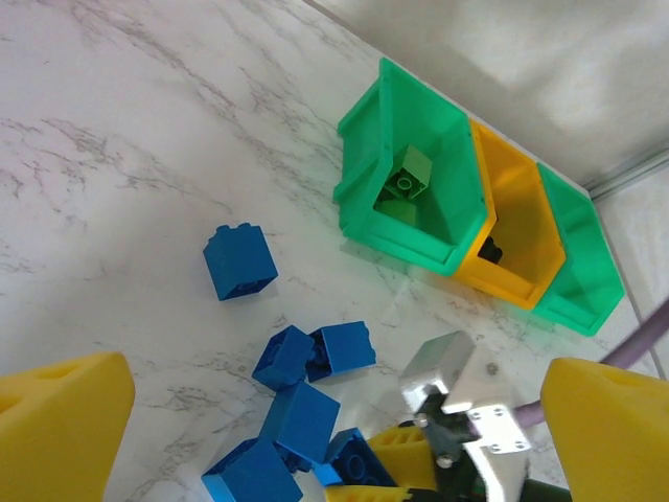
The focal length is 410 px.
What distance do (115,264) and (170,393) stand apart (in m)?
0.085

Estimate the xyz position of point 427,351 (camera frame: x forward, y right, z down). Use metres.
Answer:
(0.194, 0.045, 0.049)

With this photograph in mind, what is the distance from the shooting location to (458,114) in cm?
43.7

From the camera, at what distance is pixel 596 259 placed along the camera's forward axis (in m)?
0.510

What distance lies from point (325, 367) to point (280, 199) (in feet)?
0.482

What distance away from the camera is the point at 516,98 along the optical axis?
66.4cm

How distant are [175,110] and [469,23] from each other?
1.445 ft

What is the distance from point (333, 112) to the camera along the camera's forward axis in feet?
1.455

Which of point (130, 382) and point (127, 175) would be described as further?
point (127, 175)

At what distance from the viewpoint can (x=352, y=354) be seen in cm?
27.9

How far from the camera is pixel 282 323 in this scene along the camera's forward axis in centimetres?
29.5

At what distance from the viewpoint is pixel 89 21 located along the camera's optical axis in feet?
1.037

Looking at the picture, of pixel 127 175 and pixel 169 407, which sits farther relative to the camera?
pixel 127 175

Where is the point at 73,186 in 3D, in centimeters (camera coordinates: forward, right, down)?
(25.4, -16.3, -3.9)

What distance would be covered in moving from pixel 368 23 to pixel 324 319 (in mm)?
442

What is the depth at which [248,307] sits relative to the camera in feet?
0.935

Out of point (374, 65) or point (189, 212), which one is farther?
point (374, 65)

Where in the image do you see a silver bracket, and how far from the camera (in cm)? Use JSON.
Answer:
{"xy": [455, 377], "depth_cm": 17.4}
